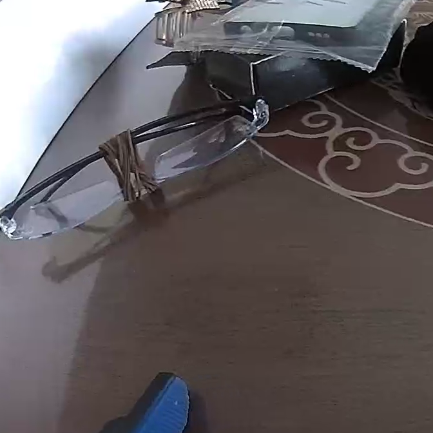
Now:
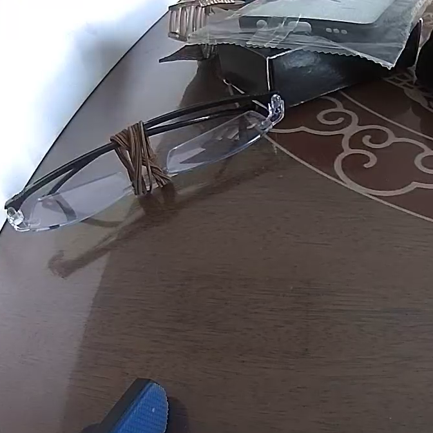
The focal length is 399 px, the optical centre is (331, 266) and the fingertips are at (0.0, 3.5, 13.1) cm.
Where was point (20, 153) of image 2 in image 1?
[12, 162]
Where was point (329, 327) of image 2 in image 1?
[312, 328]
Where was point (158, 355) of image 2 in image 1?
[148, 357]
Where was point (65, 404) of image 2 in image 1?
[61, 407]
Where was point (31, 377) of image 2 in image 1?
[27, 381]
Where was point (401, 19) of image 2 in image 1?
[383, 21]
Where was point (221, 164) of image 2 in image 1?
[208, 169]
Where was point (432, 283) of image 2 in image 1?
[412, 282]
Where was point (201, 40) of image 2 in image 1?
[186, 47]
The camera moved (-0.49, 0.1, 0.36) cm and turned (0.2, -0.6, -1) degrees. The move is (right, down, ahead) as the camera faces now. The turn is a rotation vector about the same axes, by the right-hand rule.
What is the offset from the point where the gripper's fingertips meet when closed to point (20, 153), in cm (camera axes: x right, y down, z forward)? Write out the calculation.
In image 1: (12, 162)
Lens distortion: too large to triangulate
Depth by eye ≈ 16.5 cm
Right of the camera ≈ -17.3 cm
Down from the camera ≈ -6.4 cm
From the fingertips = (right, down, depth) − fingertips = (-17.3, -6.4, 16.5) − (0.0, 3.5, 13.1) = (-17.3, -9.9, 3.4) cm
Would the fingertips close on that exact spot? no
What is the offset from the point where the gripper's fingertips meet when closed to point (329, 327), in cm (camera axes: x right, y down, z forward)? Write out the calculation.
In image 1: (312, 328)
Lens distortion: small
Corrected for the turn = (312, 328) rotated by (-0.2, 0.6, 1) degrees = (315, 329)
Parallax in x = 315 − 329 = -14 px
Pixels from centre = 315 − 331 = -16 px
Depth = (focal length × move right − pixels from centre × move ahead) / parallax = (399 × (-0.49) − (-16) × 0.36) / (-14) = (-195.51 − (-5.76)) / (-14) = -189.75 / (-14) = 13.6 cm
Right of the camera = (x − centre x) × depth / focal length = (329 − 331) × 13.6 / 399 = -0.1 cm
Down from the camera = (y − centre y) × depth / focal length = (327 − 266) × 13.6 / 399 = 2.1 cm
From the fingertips = (right, down, depth) − fingertips = (-0.1, 2.1, 13.6) − (0.0, 3.5, 13.1) = (-0.1, -1.4, 0.5) cm
Would the fingertips close on that exact spot? maybe
